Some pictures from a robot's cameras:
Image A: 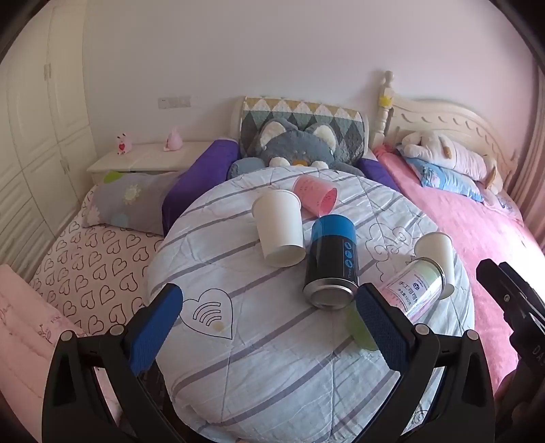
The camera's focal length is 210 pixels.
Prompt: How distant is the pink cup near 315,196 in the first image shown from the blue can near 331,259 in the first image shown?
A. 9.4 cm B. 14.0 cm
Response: B. 14.0 cm

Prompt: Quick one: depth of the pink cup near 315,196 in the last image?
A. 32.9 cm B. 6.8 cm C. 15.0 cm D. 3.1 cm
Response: A. 32.9 cm

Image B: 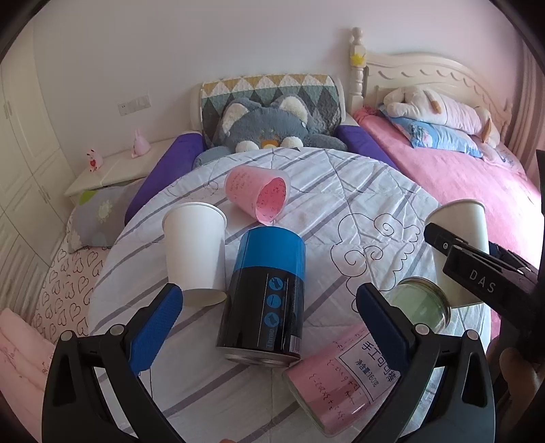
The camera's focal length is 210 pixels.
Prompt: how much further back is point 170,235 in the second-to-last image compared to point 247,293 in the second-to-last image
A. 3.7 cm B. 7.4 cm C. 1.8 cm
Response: B. 7.4 cm

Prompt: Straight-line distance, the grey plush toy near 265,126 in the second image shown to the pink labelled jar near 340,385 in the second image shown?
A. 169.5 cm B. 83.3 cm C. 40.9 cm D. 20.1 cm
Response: B. 83.3 cm

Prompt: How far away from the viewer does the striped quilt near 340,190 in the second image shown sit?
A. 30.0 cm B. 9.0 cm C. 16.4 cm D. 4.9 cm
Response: A. 30.0 cm

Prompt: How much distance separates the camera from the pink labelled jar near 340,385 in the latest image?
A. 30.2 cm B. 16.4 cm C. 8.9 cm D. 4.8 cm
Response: C. 8.9 cm

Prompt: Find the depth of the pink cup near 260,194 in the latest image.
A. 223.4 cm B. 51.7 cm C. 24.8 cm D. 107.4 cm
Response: C. 24.8 cm

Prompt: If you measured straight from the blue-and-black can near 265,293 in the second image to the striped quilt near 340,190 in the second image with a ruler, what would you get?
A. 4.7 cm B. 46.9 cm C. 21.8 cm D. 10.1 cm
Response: C. 21.8 cm

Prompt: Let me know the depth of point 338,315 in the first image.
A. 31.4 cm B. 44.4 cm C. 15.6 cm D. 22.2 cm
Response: D. 22.2 cm

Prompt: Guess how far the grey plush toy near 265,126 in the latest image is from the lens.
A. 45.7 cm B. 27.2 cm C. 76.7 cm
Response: C. 76.7 cm

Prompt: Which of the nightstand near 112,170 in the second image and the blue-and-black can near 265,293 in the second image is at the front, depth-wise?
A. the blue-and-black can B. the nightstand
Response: A. the blue-and-black can

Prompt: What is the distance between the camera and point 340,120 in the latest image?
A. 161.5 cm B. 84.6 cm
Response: B. 84.6 cm

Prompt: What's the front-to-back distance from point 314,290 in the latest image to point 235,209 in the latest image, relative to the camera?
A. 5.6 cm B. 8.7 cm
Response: B. 8.7 cm

